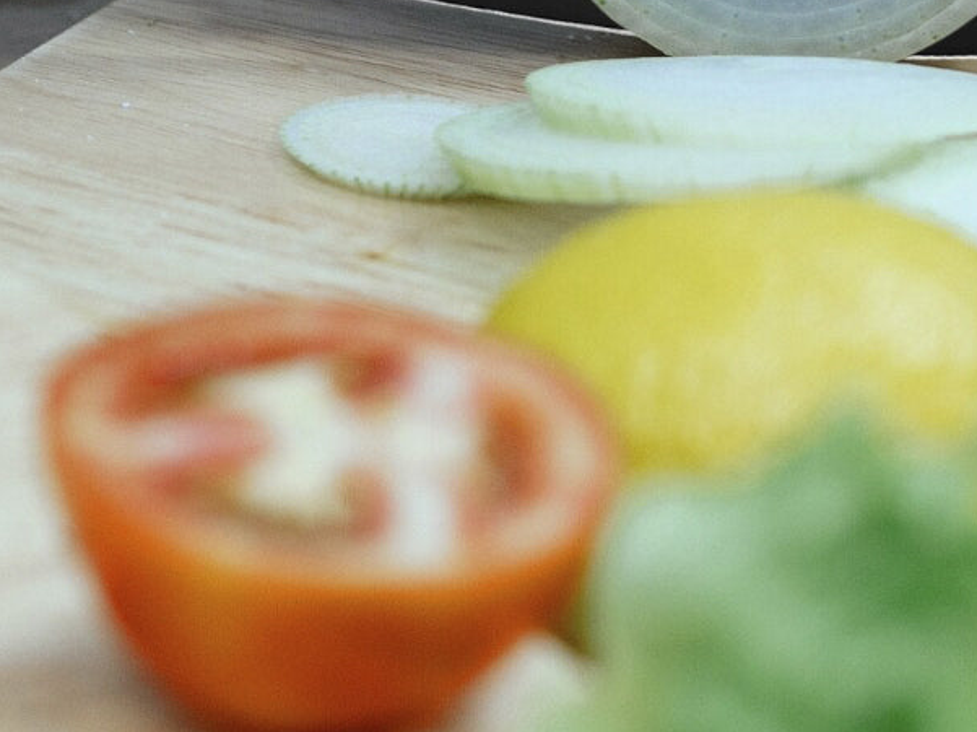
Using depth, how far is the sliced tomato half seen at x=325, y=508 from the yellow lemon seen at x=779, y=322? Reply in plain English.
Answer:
Somewhere around 6.5cm.
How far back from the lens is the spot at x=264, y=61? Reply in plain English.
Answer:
Estimated at 57.2cm.
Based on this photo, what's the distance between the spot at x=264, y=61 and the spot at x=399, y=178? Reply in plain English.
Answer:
The distance is about 5.6cm.
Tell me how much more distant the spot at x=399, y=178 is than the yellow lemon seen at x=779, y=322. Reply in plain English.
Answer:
The spot at x=399, y=178 sits 10.9cm further back.
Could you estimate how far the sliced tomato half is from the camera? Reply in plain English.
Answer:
Its depth is about 36.8cm.
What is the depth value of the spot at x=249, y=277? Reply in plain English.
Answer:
Somewhere near 50.2cm.
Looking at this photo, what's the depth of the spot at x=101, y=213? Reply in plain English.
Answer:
I'd say 51.9cm.
